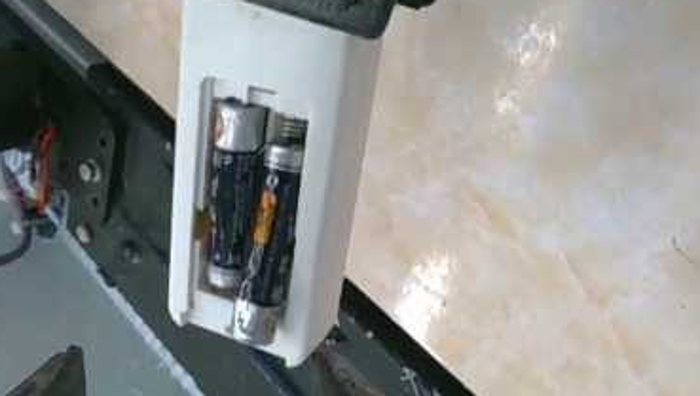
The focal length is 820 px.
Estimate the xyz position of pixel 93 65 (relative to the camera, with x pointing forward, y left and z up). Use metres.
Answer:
(0.446, 0.143, 0.074)

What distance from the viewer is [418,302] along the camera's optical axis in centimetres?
31.5

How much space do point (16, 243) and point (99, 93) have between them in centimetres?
19.2

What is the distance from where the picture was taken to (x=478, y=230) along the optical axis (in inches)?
11.35

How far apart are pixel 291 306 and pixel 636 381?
0.135 meters

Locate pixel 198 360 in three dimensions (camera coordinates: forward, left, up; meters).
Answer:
(0.425, 0.081, -0.087)

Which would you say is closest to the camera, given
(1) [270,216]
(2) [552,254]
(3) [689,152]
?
(1) [270,216]

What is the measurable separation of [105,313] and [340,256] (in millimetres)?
358

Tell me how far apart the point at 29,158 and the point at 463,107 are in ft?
1.145

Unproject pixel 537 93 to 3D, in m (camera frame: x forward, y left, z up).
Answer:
(0.261, -0.055, 0.031)

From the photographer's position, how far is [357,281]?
33.6 cm

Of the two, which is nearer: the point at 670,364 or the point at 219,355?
the point at 670,364

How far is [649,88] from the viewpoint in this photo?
0.238m

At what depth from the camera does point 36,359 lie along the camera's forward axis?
1.963ft

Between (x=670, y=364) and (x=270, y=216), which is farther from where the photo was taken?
(x=670, y=364)

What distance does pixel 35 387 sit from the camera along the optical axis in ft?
0.369

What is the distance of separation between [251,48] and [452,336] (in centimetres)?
18.1

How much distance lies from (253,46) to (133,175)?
30.1 centimetres

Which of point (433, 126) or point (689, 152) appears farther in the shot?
point (433, 126)

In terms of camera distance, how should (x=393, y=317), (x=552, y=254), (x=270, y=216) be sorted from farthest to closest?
(x=393, y=317), (x=552, y=254), (x=270, y=216)

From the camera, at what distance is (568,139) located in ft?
0.847

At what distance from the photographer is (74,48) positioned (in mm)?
459

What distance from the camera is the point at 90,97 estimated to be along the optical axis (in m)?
0.438
